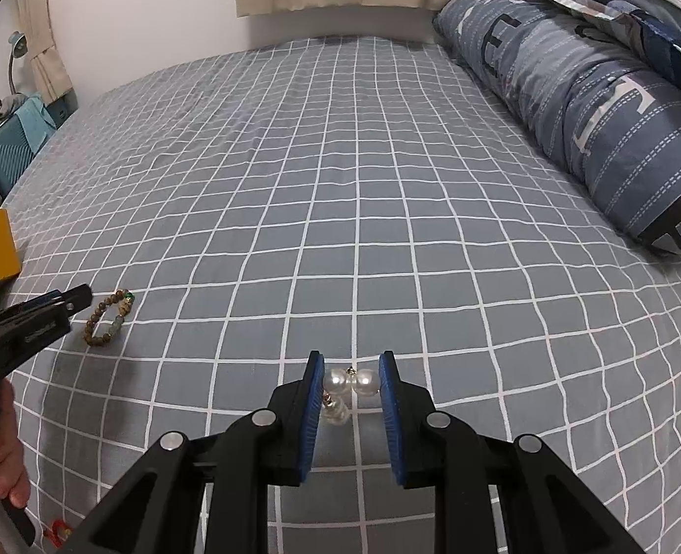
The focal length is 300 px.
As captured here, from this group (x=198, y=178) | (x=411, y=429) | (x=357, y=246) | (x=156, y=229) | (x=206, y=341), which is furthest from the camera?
(x=198, y=178)

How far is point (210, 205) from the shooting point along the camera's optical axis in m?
0.332

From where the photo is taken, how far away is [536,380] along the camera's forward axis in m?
0.173

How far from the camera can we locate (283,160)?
39.4 cm

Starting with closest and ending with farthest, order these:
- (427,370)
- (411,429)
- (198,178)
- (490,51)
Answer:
(411,429)
(427,370)
(198,178)
(490,51)

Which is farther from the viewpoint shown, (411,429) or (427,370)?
(427,370)

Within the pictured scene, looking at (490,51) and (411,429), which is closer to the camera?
(411,429)

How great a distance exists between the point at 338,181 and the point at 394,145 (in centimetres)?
12.4

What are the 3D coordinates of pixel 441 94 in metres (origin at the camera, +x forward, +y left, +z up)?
(0.547, -0.214, 0.399)

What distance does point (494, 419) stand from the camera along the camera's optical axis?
0.537 ft

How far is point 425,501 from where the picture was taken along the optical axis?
0.453ft

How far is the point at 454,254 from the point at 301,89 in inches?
21.29

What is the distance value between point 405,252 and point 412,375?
11.3 centimetres

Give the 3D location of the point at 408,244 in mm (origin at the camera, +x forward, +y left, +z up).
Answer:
(268, -61, 29)

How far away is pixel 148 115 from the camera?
601 mm

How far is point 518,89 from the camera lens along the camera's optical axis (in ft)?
1.306

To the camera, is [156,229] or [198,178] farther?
[198,178]

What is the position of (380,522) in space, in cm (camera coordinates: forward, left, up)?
(13.3, -2.1, -14.3)

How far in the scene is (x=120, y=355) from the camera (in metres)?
0.204

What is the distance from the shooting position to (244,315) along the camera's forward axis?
228 mm

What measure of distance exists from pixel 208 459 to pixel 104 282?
11.96 inches

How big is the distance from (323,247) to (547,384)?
0.711 ft

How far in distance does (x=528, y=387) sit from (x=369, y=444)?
0.382 ft
